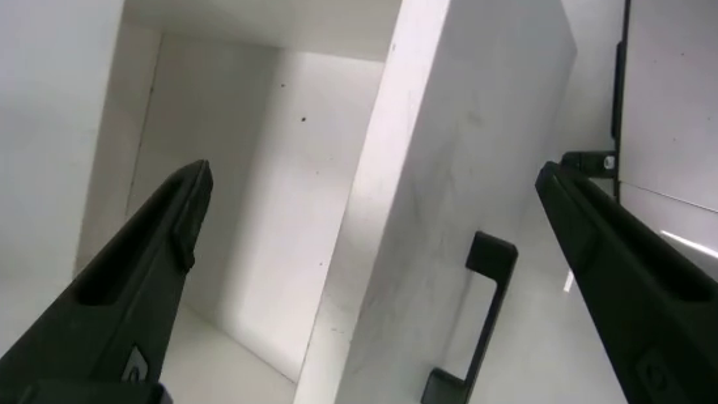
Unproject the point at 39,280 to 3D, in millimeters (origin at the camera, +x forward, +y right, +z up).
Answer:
(245, -185, -46)

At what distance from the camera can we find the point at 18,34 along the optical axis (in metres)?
0.206

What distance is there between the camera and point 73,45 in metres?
0.223

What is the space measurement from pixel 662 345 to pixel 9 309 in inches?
11.73

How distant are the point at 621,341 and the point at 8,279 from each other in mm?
286

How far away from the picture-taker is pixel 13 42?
0.674 feet

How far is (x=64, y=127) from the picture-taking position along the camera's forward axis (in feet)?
0.750

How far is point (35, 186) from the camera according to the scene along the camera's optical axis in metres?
0.227

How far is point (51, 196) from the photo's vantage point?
0.767 feet

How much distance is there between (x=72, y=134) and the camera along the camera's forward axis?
0.232 meters

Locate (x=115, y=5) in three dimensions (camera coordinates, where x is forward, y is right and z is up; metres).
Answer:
(0.235, -0.135, 0.108)

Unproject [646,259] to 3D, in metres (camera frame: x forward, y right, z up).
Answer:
(0.091, 0.060, -0.012)

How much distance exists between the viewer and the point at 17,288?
0.777 ft

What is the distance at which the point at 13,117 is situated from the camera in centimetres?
21.1

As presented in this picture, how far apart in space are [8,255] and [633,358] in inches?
11.10

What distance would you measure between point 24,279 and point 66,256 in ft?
0.075
